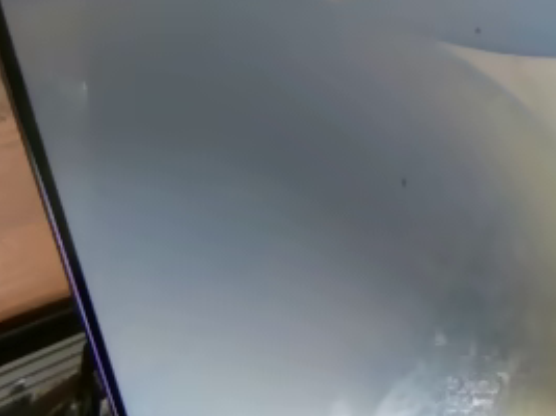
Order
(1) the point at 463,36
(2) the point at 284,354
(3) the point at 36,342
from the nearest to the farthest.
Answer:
(1) the point at 463,36 < (2) the point at 284,354 < (3) the point at 36,342

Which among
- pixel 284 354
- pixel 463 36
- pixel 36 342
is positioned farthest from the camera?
pixel 36 342

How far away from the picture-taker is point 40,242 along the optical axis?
276 mm

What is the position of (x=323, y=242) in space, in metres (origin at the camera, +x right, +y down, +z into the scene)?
(0.005, 0.004, 0.075)

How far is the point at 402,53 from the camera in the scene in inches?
2.44

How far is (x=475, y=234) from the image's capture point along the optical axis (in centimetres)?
7.2

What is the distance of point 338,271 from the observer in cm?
7.7

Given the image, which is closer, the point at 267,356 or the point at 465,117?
the point at 465,117

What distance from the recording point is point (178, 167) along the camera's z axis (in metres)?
0.072

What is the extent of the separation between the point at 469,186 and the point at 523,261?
0.47 inches

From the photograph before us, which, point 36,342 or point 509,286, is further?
point 36,342

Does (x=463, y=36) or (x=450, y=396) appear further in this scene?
(x=450, y=396)

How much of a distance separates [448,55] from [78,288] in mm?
50

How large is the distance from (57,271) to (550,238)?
0.880ft

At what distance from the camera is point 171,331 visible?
8.6cm

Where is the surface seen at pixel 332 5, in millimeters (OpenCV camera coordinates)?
(5, -18, 60)

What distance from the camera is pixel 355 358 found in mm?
85

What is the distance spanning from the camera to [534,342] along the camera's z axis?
79 mm

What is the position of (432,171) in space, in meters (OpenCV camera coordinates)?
(0.016, -0.004, 0.068)

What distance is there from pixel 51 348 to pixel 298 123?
29.2cm

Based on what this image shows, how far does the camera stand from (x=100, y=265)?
81 millimetres
